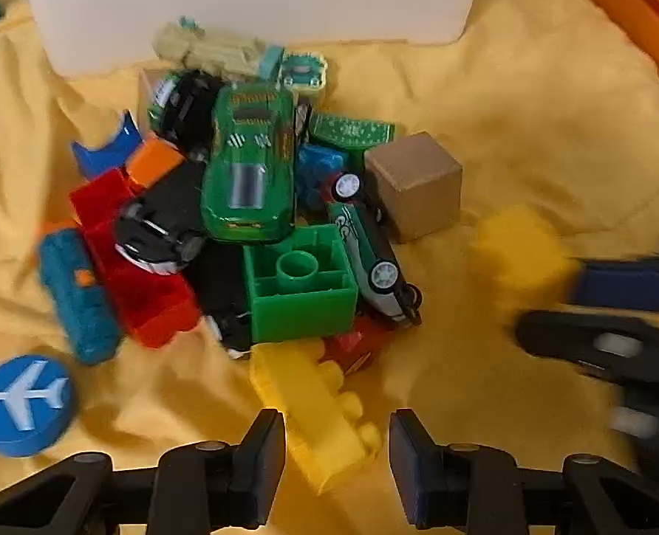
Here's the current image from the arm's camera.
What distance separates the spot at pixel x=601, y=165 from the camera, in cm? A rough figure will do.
Estimated at 24 centimetres.
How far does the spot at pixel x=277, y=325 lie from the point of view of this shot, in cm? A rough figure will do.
That's 15 centimetres.
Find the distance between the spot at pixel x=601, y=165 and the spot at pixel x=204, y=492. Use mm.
About 236 millimetres.
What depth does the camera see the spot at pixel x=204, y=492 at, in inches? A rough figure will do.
Estimated at 3 inches.
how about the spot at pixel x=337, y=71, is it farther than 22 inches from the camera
no
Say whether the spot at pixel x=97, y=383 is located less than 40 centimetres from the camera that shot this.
yes
